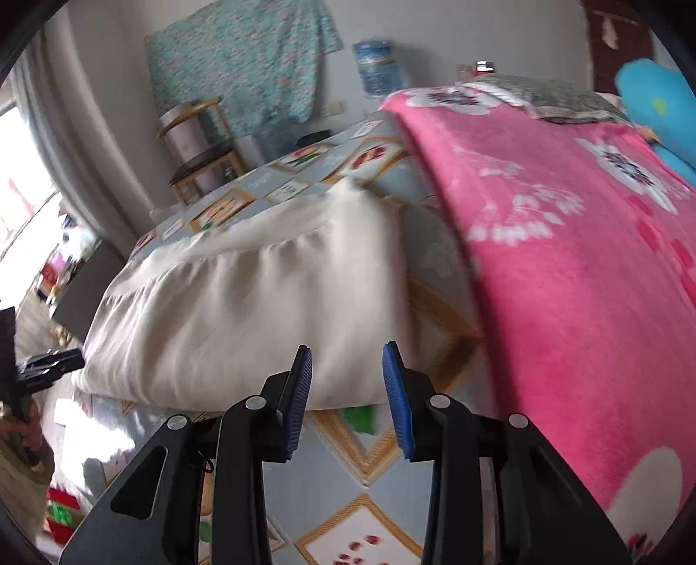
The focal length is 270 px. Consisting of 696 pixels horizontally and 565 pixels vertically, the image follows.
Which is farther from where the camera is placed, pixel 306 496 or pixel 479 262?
pixel 479 262

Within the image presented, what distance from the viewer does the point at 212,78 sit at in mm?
1254

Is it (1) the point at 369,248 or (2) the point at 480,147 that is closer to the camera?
(1) the point at 369,248

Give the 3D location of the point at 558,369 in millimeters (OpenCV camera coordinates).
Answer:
(140, 53, 128)

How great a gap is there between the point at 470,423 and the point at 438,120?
18.99 inches

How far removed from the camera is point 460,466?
0.05 m

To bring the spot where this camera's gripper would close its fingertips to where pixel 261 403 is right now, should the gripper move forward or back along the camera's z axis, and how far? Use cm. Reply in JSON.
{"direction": "back", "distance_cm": 5.4}

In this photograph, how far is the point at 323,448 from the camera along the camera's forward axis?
162 mm

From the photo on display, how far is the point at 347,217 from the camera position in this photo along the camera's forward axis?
0.859ft

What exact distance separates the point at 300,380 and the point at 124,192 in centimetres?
195.5

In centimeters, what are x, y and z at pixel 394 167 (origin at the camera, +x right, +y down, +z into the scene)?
(6.6, -15.9, 32.6)

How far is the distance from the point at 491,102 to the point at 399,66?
1.33 meters

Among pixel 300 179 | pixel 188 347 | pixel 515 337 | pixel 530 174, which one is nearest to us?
pixel 515 337

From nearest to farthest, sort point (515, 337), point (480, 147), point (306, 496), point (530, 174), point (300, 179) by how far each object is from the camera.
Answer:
point (306, 496) → point (515, 337) → point (530, 174) → point (480, 147) → point (300, 179)

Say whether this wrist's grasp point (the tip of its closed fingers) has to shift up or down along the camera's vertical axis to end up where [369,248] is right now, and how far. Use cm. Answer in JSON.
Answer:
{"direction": "up", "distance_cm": 6.9}

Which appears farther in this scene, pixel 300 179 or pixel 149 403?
pixel 300 179

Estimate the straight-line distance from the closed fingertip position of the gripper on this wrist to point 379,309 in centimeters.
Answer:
5.0

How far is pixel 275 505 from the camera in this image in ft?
0.46

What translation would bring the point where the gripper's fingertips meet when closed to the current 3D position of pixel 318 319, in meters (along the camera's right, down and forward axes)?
(-0.020, -0.013, 0.071)

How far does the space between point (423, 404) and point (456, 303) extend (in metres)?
0.13

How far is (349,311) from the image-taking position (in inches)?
7.44

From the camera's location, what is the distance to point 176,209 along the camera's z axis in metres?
1.41

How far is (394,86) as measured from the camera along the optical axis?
1.31 meters

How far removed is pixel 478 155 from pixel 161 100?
2.18 meters

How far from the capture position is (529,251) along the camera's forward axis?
0.609 feet

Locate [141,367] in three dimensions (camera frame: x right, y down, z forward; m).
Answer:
(-0.196, 0.077, 0.197)
